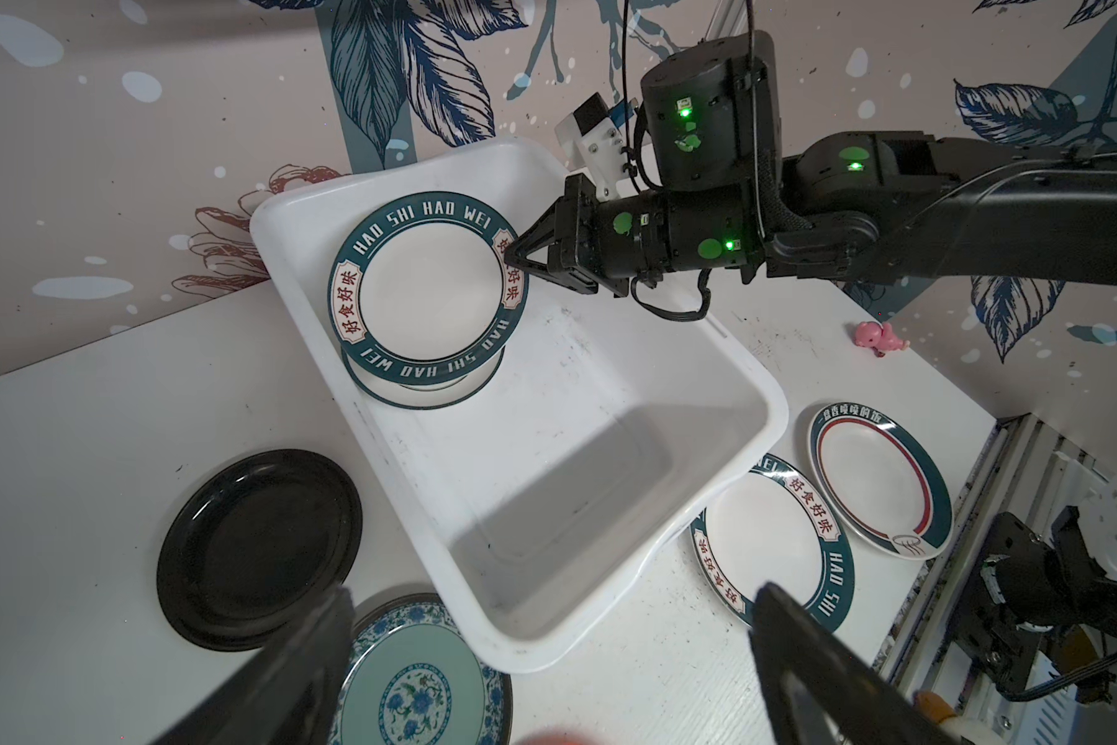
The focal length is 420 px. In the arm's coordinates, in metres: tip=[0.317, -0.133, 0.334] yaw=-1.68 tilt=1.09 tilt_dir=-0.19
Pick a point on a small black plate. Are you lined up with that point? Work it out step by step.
Small black plate: pixel (261, 541)
Where the gripper would land if lowered vertically: (496, 653)
Gap right in the image ≈ -0.201 m
Gap up in the image ≈ 0.082 m
Image right, in the arm's axes = (cos(yaw), sin(yaw)) = (cos(-1.68), sin(-1.68)) = (-0.109, -0.994)
Image up, in the arm's axes = (-sin(yaw), cos(yaw)) = (0.994, -0.109)
Move = gap right × image right + gap up × image up = -0.201 × (-0.109, -0.994) + 0.082 × (0.994, -0.109) = (0.103, 0.191) m
Goal = tip + move = (0.317, -0.133) + (0.103, 0.191) = (0.420, 0.058) m
Length of the move = √(0.103² + 0.191²) = 0.217 m
Lined up (within 0.02 m)? 0.217 ≥ 0.02, so no
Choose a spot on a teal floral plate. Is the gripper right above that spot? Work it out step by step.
Teal floral plate: pixel (423, 694)
Where the gripper would land if lowered vertically: (496, 653)
Gap right in the image ≈ -0.048 m
Gap up in the image ≈ -0.019 m
Image right, in the arm's axes = (cos(yaw), sin(yaw)) = (cos(-1.68), sin(-1.68)) = (-0.109, -0.994)
Image up, in the arm's axes = (-sin(yaw), cos(yaw)) = (0.994, -0.109)
Move = gap right × image right + gap up × image up = -0.048 × (-0.109, -0.994) + (-0.019) × (0.994, -0.109) = (-0.014, 0.050) m
Goal = tip + move = (0.317, -0.133) + (-0.014, 0.050) = (0.303, -0.083) m
Length of the move = √((-0.014)² + 0.050²) = 0.052 m
Lined up (within 0.02 m)? 0.052 ≥ 0.02, so no
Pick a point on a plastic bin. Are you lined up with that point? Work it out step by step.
Plastic bin: pixel (542, 482)
Where the gripper would land if lowered vertically: (496, 653)
Gap right in the image ≈ 0.046 m
Gap up in the image ≈ 0.147 m
Image right, in the arm's axes = (cos(yaw), sin(yaw)) = (cos(-1.68), sin(-1.68)) = (-0.109, -0.994)
Image up, in the arm's axes = (-sin(yaw), cos(yaw)) = (0.994, -0.109)
Move = gap right × image right + gap up × image up = 0.046 × (-0.109, -0.994) + 0.147 × (0.994, -0.109) = (0.141, -0.062) m
Goal = tip + move = (0.317, -0.133) + (0.141, -0.062) = (0.458, -0.195) m
Length of the move = √(0.141² + (-0.062)²) = 0.154 m
Lined up (within 0.02 m)? 0.154 ≥ 0.02, so no
